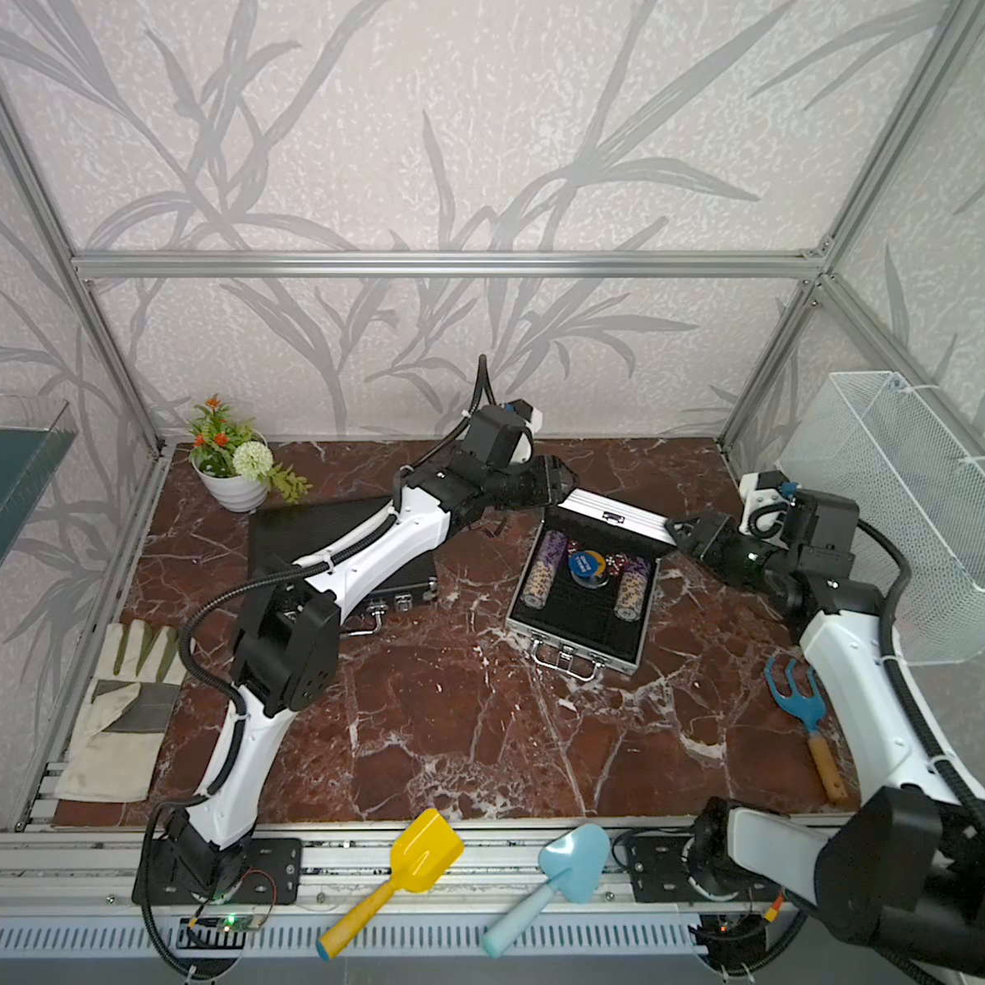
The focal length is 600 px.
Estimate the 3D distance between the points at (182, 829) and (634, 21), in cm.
107.7
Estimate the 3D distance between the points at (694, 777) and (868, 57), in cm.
96.6
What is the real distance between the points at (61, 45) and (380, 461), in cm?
76.3
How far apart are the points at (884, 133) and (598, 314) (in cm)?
43.4
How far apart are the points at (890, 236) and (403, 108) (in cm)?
70.8
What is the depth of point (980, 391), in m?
0.728
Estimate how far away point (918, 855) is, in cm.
39.5
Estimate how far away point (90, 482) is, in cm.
106.1
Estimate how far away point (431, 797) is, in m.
0.810
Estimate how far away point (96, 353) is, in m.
1.061
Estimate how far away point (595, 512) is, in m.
0.847
